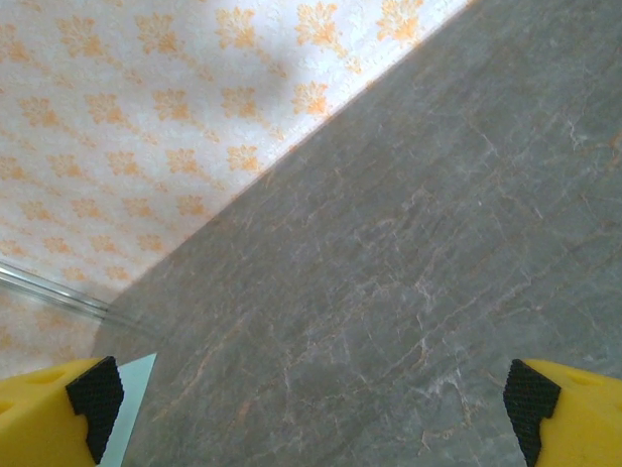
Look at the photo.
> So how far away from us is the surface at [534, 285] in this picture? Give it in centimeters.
around 23.2 cm
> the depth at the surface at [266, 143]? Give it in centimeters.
around 57.4 cm
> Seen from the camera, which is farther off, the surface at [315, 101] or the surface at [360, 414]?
the surface at [315, 101]
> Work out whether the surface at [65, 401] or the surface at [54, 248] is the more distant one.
the surface at [54, 248]
